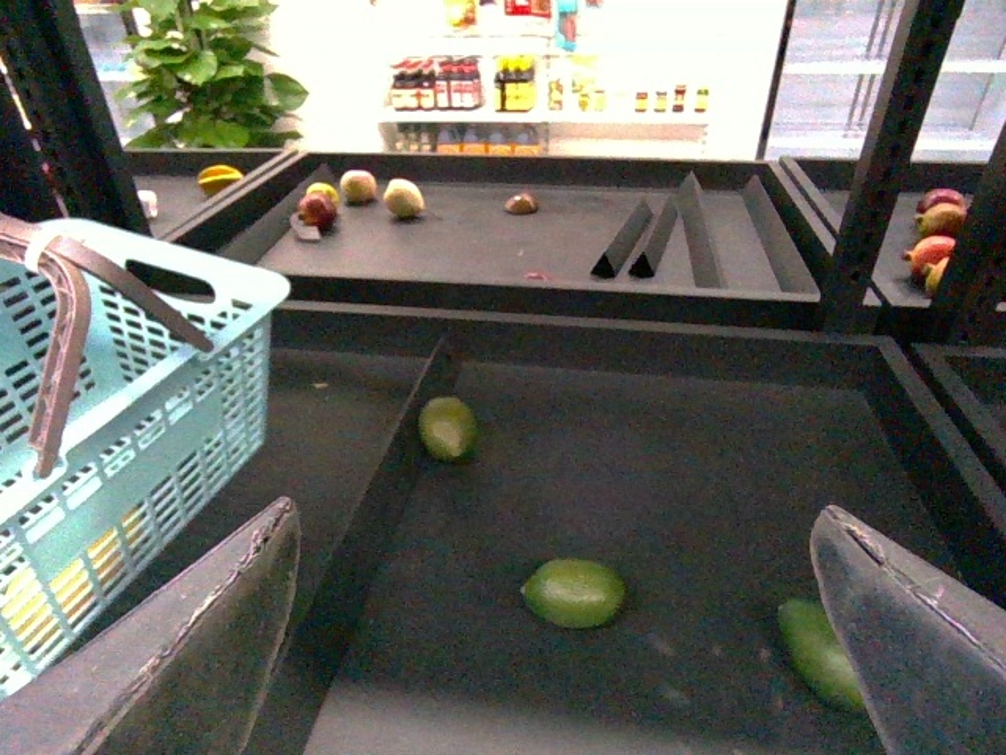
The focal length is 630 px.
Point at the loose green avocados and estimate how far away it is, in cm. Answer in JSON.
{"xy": [574, 592], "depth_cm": 52.0}
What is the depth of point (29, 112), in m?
0.822
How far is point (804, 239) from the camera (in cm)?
113.0
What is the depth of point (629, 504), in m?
0.658
